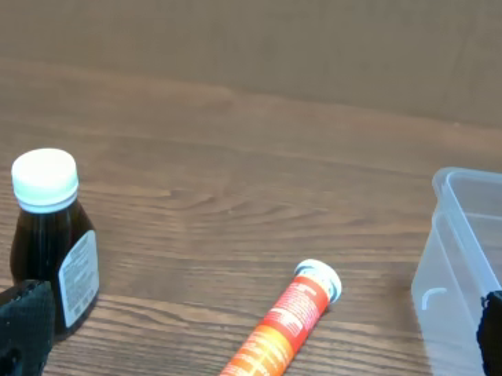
Input: In the wrist camera image, does the gripper need to move up or down to point straight at the orange tube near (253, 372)?
Output: Down
Input: Measured only along the gripper's pointing direction, how far away from the fingertips is the orange tube?
Output: 83 millimeters
Input: How far do I shift left or right to line up with the orange tube?
Output: 6 millimeters left
